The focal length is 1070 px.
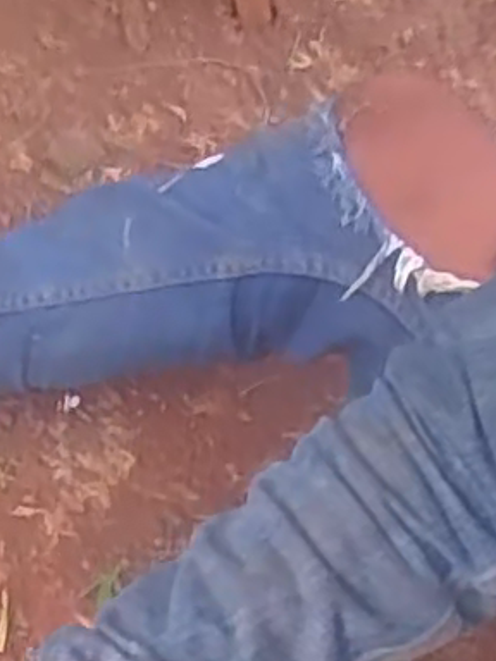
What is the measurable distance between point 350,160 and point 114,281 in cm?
14.4

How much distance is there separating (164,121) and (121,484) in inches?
11.89

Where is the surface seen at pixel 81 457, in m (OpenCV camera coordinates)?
(-0.112, 0.085, 0.713)

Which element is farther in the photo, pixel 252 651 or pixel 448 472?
pixel 448 472

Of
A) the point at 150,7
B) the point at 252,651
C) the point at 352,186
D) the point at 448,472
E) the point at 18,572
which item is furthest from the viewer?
the point at 150,7

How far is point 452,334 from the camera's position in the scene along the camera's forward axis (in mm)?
392

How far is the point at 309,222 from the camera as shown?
57.4 centimetres

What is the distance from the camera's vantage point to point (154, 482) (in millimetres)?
715

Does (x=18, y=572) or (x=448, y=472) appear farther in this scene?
(x=18, y=572)

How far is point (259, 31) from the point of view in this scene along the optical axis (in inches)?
35.50

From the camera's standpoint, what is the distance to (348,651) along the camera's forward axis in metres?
0.359

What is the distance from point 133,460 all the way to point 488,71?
436mm

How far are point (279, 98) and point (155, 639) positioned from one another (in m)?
0.604

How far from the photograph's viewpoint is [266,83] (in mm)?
879

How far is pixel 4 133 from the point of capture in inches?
33.24

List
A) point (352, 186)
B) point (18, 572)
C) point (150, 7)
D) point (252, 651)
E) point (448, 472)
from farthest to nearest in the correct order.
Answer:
point (150, 7)
point (18, 572)
point (352, 186)
point (448, 472)
point (252, 651)

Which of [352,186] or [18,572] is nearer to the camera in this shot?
[352,186]

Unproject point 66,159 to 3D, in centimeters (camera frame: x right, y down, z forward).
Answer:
(-13.9, -12.9, 82.8)

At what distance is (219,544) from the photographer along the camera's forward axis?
0.376 metres

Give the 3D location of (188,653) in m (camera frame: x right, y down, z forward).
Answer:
(-0.019, 0.104, 0.335)

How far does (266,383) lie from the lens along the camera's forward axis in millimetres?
748

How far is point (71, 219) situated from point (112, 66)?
29.4 cm

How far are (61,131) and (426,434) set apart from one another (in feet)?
1.771
